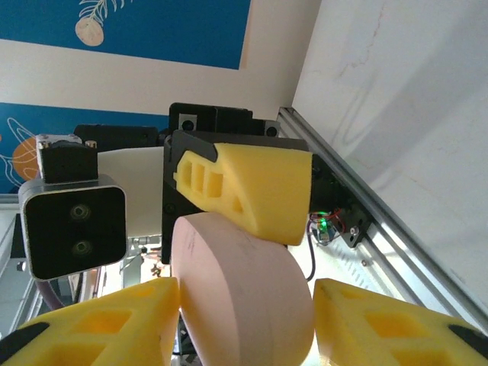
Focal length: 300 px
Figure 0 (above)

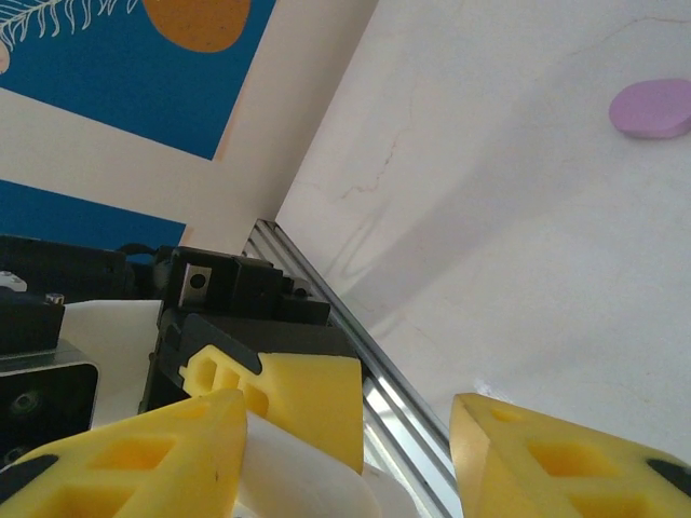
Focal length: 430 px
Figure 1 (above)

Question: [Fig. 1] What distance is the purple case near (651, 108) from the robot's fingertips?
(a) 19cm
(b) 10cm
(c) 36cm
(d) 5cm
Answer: c

